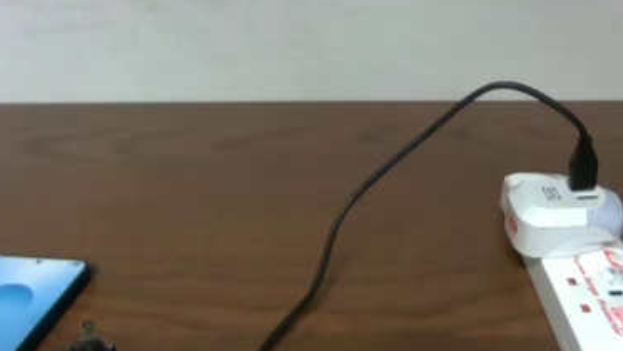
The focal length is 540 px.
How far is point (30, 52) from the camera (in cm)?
59.0
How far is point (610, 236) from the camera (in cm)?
33.3
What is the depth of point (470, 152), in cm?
50.7
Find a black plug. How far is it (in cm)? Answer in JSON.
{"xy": [583, 156], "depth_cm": 33.1}
